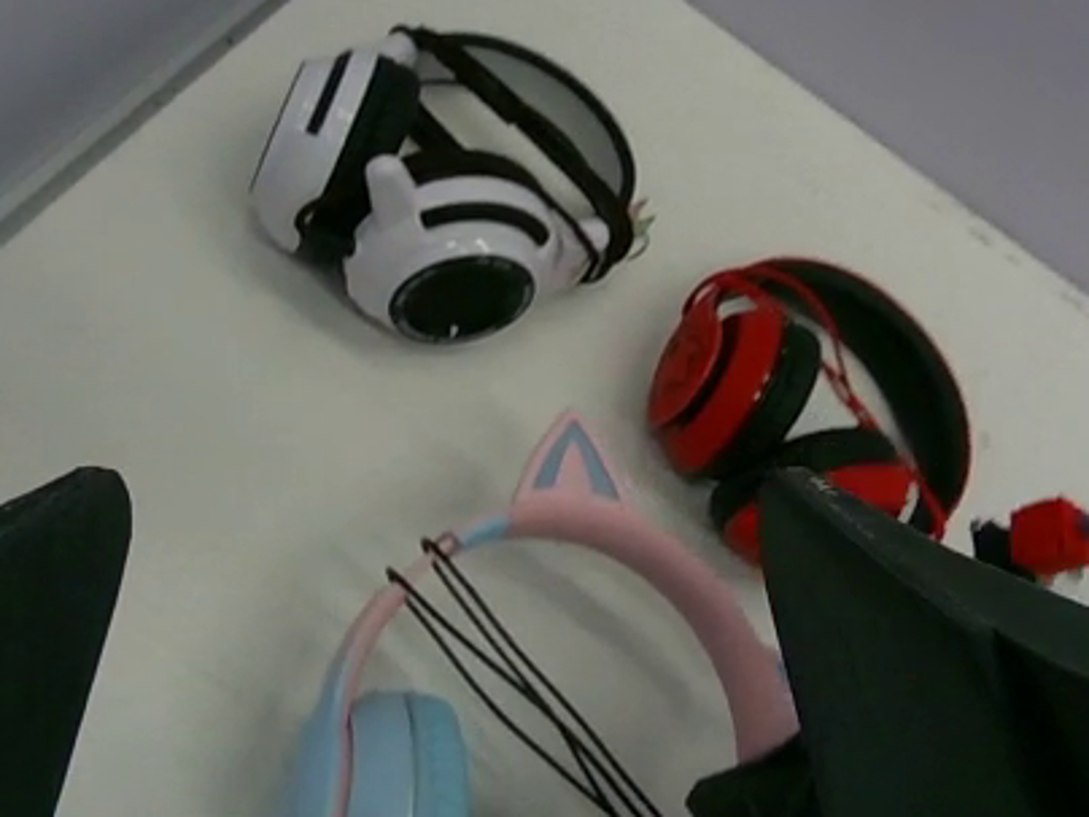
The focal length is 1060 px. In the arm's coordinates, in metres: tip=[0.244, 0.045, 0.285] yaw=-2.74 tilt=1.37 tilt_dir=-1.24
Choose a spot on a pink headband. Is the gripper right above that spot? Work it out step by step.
Pink headband: at (572, 500)
Where the gripper would land: (246, 754)
Offset right in the image: about 0.108 m
Offset up in the image: about 0.086 m
Image right, in the arm's axes = (cos(yaw), sin(yaw)) = (cos(-2.74), sin(-2.74)) = (-0.920, -0.391)
Image up, in the arm's axes = (-sin(yaw), cos(yaw)) = (0.391, -0.920)
Move = offset right * image right + offset up * image up = 0.108 * (-0.920, -0.391) + 0.086 * (0.391, -0.920) = (-0.066, -0.121) m
Goal = tip + move = (0.244, 0.045) + (-0.066, -0.121) = (0.178, -0.076) m
Distance to move = sqrt((-0.066)^2 + (-0.121)^2) = 0.138 m
Lined up (within 0.02 m)? 0.138 >= 0.02, so no
